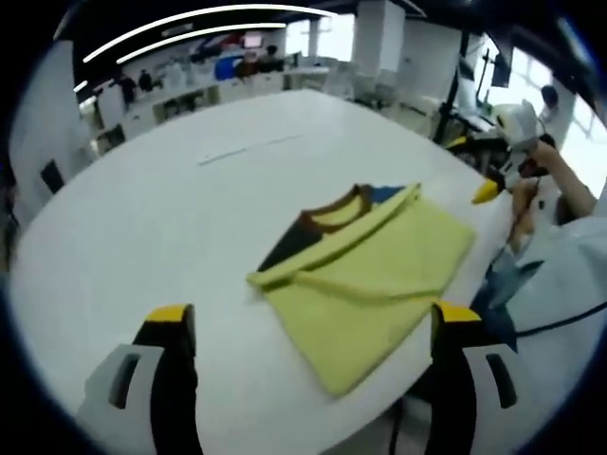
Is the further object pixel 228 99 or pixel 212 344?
pixel 228 99

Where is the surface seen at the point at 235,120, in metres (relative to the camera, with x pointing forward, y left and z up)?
(0.629, 0.273, 0.369)

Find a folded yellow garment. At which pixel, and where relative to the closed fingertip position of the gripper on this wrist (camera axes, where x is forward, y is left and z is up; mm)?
[370, 275], offset (124, -80, -18)

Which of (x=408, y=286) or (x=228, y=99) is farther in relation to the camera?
(x=228, y=99)

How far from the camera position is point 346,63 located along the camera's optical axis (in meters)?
1.841

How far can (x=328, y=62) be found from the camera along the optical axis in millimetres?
3273

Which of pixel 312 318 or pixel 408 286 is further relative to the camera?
pixel 408 286

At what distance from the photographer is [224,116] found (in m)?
0.679

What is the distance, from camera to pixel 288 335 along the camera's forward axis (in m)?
0.197

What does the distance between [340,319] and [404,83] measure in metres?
5.008

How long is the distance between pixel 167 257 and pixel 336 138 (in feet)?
1.634

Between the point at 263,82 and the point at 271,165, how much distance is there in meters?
2.145

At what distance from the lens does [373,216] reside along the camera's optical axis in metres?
0.308

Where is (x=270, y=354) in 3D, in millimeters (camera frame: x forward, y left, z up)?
(181, 43, -143)

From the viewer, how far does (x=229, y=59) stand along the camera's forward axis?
1.643m

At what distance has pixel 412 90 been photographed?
3371 mm

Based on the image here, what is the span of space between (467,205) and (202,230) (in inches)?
21.70

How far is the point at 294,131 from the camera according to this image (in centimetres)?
55.5
